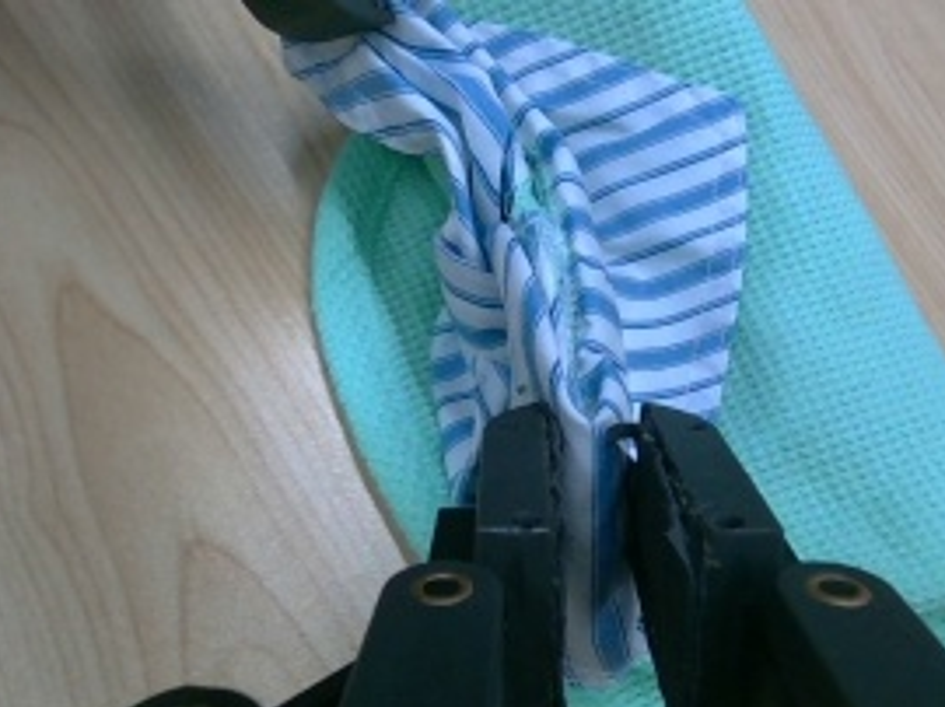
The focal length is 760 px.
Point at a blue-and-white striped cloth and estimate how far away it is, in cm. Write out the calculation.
Pixel: (645, 204)
Edge pixels: (432, 366), (745, 243)
Apparent size = sqrt((745 - 432)^2 + (366 - 243)^2) = 336 px
Real size ≈ 6.5 cm
Depth = focal length * real size / apparent size = 760 * 6.5 / 336 = 14.7 cm
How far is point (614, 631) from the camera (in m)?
0.096
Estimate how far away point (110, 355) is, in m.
0.140
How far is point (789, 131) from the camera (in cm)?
15.6
